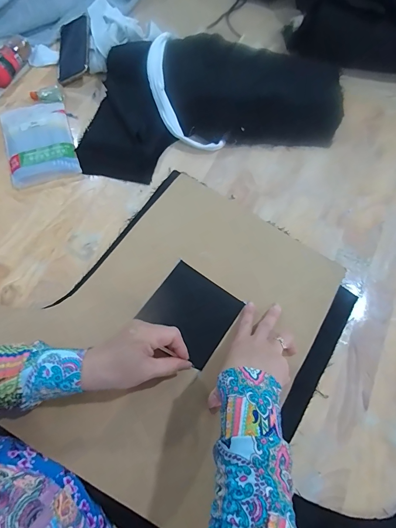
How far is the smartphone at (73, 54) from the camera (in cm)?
61.8
